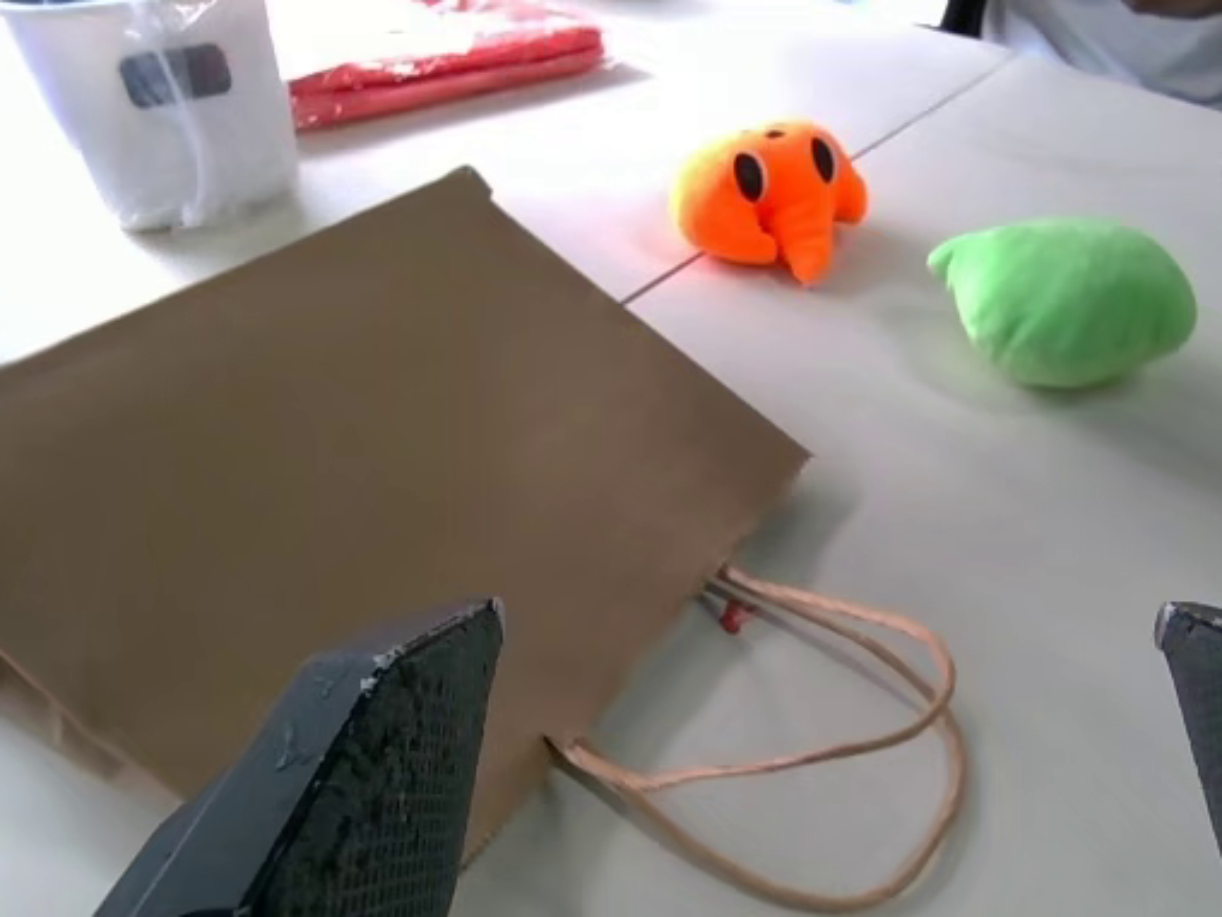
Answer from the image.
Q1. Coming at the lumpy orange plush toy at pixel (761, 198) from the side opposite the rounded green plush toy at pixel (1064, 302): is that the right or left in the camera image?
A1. Left.

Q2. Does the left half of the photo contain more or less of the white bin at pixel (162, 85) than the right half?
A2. More.

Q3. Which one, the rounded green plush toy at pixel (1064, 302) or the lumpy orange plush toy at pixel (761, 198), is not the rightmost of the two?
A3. The lumpy orange plush toy.

